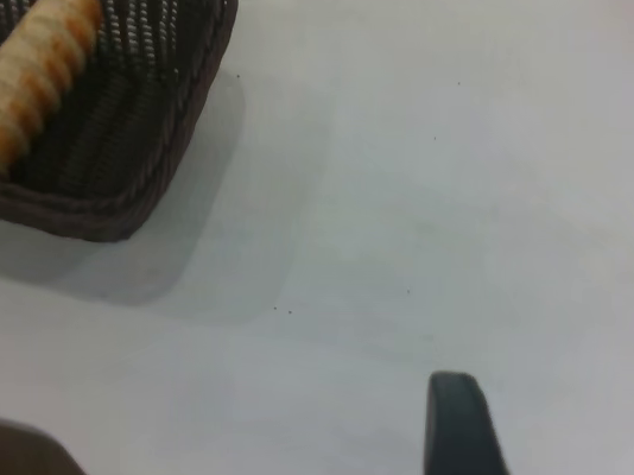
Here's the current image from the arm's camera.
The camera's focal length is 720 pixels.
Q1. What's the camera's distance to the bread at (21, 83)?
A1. 43.2 cm

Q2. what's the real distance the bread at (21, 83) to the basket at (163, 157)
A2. 11.2 cm

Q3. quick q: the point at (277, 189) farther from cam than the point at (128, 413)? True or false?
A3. true

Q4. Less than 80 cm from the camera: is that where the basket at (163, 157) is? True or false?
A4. true

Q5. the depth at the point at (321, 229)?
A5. 49.0 cm

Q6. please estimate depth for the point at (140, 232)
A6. 47.8 cm

